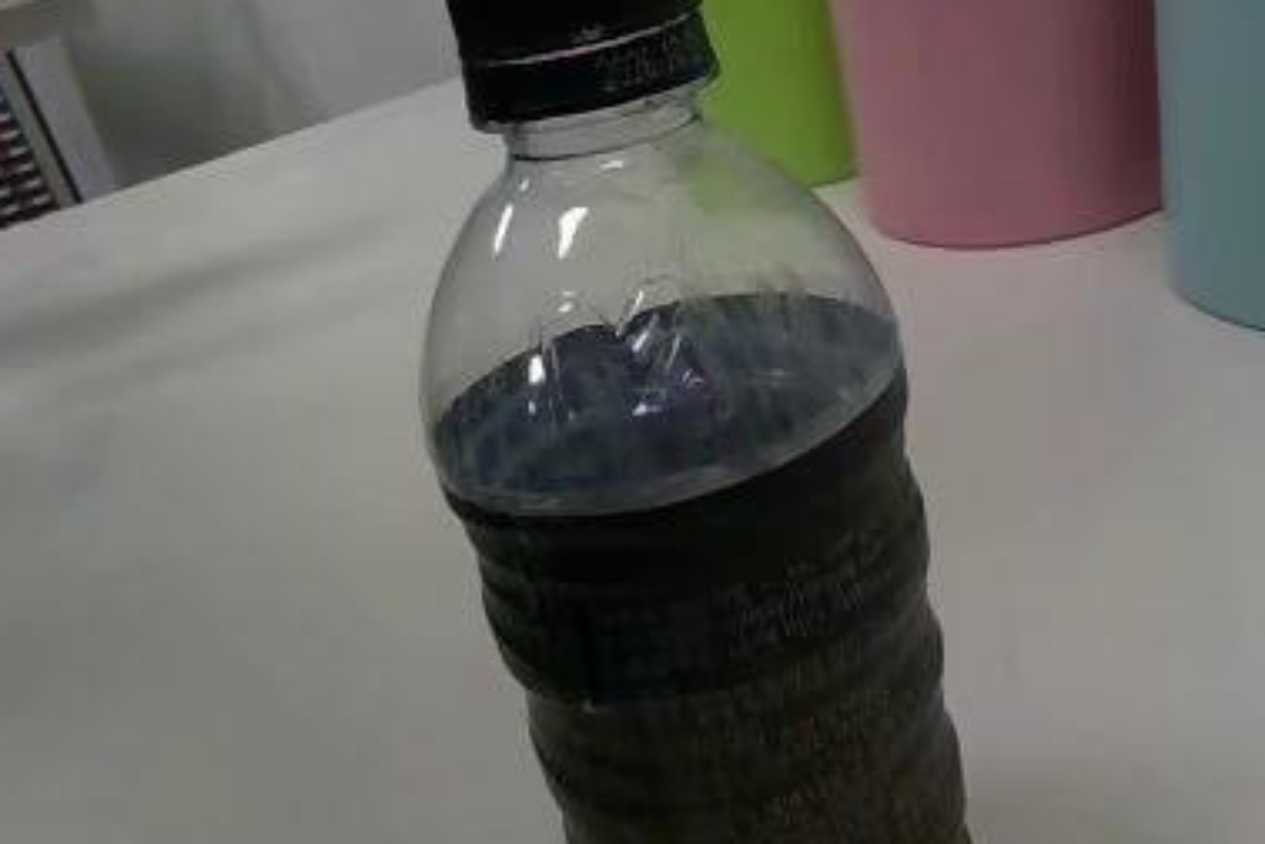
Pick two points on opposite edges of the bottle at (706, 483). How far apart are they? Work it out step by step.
True size ≈ 6.0 cm
Opposite edges: (481, 558), (900, 419)
Apparent size = sqrt((900 - 481)^2 + (558 - 419)^2) = 441 px
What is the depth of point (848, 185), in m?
0.658
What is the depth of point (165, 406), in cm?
57.0
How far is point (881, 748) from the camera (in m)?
0.194
